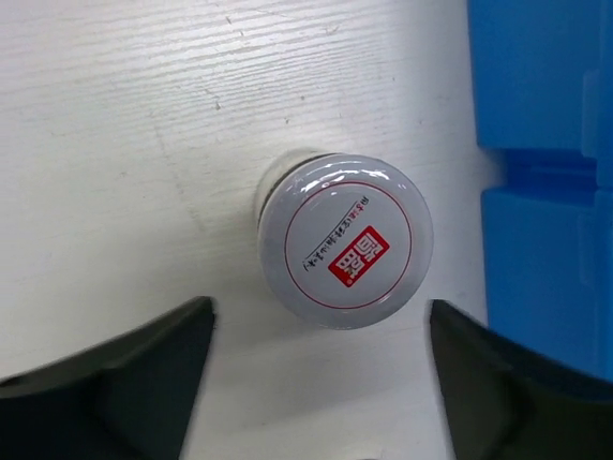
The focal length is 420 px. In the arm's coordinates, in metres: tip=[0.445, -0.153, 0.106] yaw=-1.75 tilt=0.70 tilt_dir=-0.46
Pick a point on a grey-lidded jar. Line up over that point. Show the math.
Grey-lidded jar: at (345, 241)
Where the gripper would land: (319, 308)
Gap right in the picture ≈ 0.008 m
Gap up in the picture ≈ 0.024 m
Picture right, in the arm's axes = (cos(yaw), sin(yaw)) = (cos(-1.75), sin(-1.75)) = (-0.178, -0.984)
Picture up, in the arm's axes = (-sin(yaw), cos(yaw)) = (0.984, -0.178)
Move = gap right · picture right + gap up · picture up = 0.008 · (-0.178, -0.984) + 0.024 · (0.984, -0.178) = (0.022, -0.012) m
New position = tip + move = (0.445, -0.153) + (0.022, -0.012) = (0.467, -0.165) m
Distance to move = √(0.022² + (-0.012)²) = 0.025 m
Lined up before the move (within 0.02 m)? 0.025 ≥ 0.02, so no
